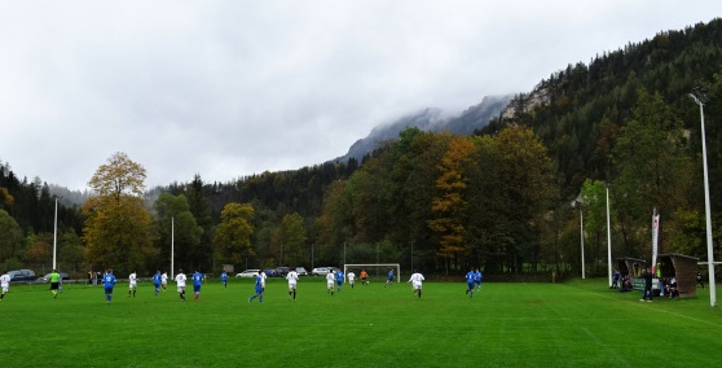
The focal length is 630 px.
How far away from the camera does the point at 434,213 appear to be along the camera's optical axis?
3110 inches

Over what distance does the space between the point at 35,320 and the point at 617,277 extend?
41573mm

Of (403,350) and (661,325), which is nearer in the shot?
(403,350)

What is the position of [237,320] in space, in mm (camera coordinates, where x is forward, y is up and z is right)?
(21745, -4709, -4262)

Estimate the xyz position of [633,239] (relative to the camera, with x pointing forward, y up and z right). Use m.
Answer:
(73.30, -6.34, 31.36)

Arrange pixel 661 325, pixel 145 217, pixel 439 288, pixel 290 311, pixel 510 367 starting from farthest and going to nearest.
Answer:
pixel 145 217, pixel 439 288, pixel 290 311, pixel 661 325, pixel 510 367

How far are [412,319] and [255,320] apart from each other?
214 inches

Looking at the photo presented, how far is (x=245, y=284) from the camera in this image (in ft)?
222

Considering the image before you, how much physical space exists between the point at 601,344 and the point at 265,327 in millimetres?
9600

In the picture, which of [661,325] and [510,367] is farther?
[661,325]

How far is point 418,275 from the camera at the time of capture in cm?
3753

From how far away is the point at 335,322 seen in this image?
21.1 meters

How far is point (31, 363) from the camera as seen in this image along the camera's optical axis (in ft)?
39.8

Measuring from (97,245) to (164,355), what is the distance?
204 ft

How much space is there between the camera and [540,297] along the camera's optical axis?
38.1m

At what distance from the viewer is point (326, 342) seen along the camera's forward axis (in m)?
15.4

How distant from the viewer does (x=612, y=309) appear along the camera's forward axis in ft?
91.9

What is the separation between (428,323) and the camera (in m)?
20.7

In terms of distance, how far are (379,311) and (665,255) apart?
65.6ft

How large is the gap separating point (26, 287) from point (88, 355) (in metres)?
57.1

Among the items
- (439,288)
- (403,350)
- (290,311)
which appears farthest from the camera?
(439,288)

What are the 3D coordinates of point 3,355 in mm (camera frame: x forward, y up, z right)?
(13141, -3594, -7499)

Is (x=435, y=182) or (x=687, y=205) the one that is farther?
(x=435, y=182)
